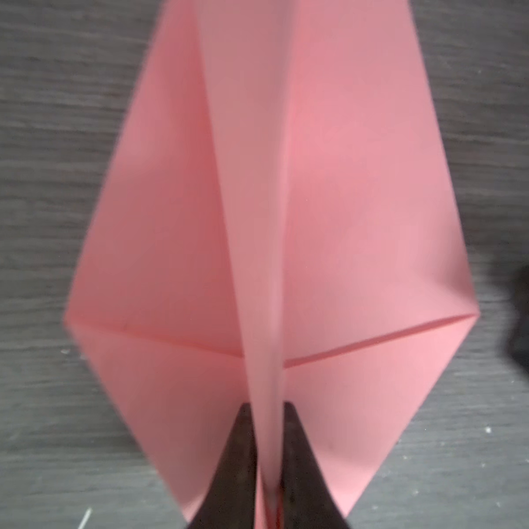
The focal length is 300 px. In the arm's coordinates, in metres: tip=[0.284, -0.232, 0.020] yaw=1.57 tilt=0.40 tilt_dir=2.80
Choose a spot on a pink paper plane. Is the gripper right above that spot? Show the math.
Pink paper plane: at (358, 206)
Going straight down, the gripper lands at: (260, 425)
Error right in the picture ≈ 0.032 m
Error up in the picture ≈ 0.065 m
Picture right, in the arm's axes = (cos(yaw), sin(yaw)) = (cos(1.57), sin(1.57)) = (0.001, 1.000)
Picture up, in the arm's axes = (-sin(yaw), cos(yaw)) = (-1.000, 0.001)
Move = error right × picture right + error up × picture up = 0.032 × (0.001, 1.000) + 0.065 × (-1.000, 0.001) = (-0.065, 0.032) m
New position = tip + move = (0.284, -0.232) + (-0.065, 0.032) = (0.219, -0.200) m
Distance to move = √((-0.065)² + 0.032²) = 0.072 m
Lined up (within 0.02 m)? 0.072 ≥ 0.02, so no
